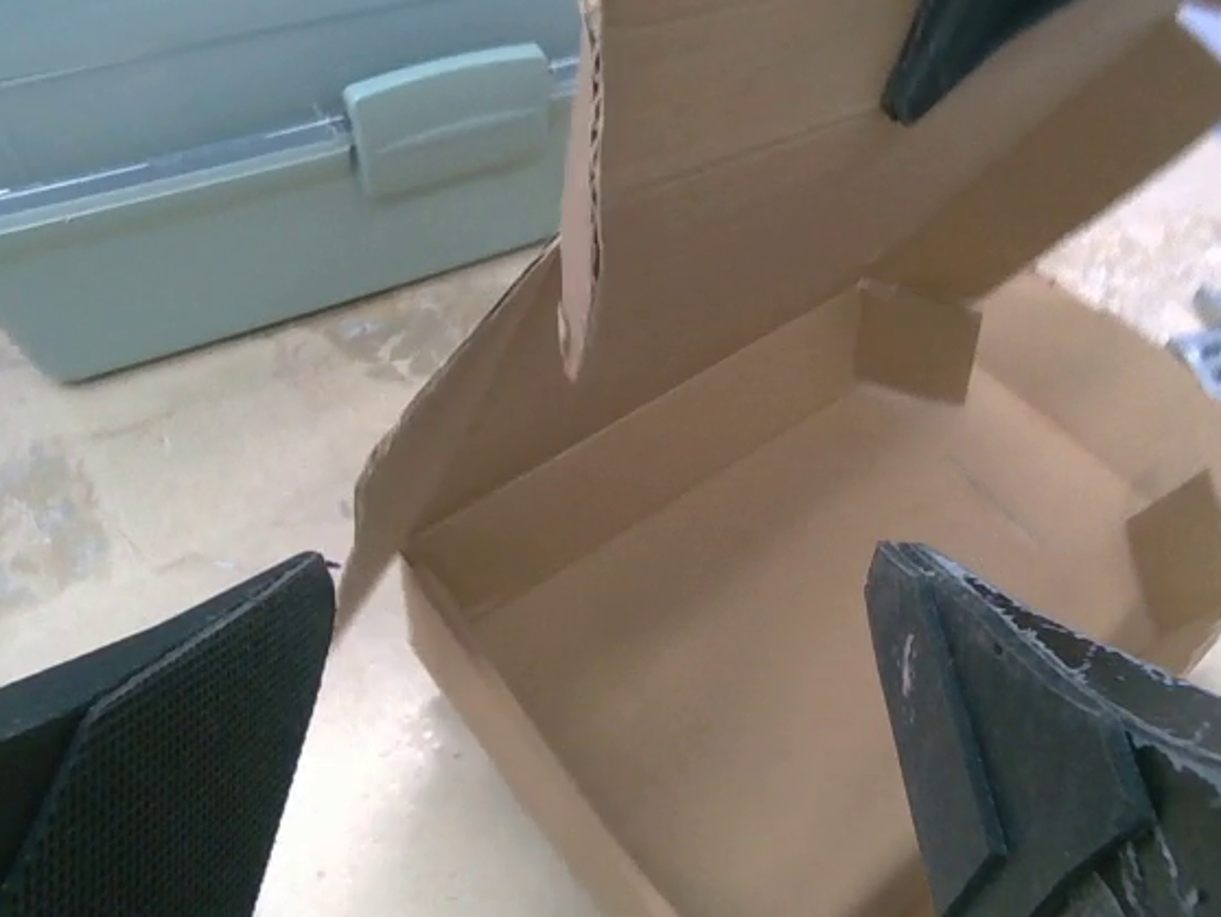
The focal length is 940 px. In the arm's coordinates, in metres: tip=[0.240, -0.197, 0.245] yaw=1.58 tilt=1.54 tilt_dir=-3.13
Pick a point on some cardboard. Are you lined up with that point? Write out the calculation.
Cardboard: at (775, 377)
Going straight down, the gripper lands at: (595, 867)
Offset right in the image ~ 0.072 m
Offset up in the image ~ 0.207 m
Image right, in the arm's axes = (cos(yaw), sin(yaw)) = (cos(1.58), sin(1.58)) = (-0.009, 1.000)
Image up, in the arm's axes = (-sin(yaw), cos(yaw)) = (-1.000, -0.009)
Move = offset right * image right + offset up * image up = 0.072 * (-0.009, 1.000) + 0.207 * (-1.000, -0.009) = (-0.208, 0.070) m
New position = tip + move = (0.240, -0.197) + (-0.208, 0.070) = (0.032, -0.127) m
Distance to move = sqrt((-0.208)**2 + 0.070**2) = 0.219 m
Lined up (within 0.02 m)? 0.219 >= 0.02, so no
